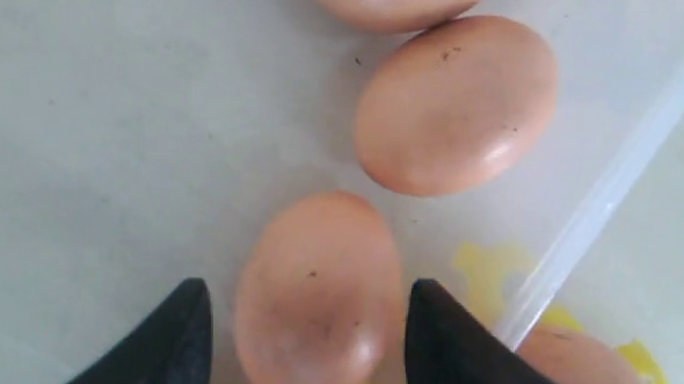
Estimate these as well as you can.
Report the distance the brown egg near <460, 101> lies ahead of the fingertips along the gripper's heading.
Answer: 2.6 centimetres
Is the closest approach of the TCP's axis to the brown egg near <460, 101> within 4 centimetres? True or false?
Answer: false
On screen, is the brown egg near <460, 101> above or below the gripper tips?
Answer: above
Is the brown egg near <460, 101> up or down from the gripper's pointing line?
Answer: up
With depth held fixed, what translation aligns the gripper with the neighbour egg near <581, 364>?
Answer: right 6.2 centimetres; down 1.7 centimetres
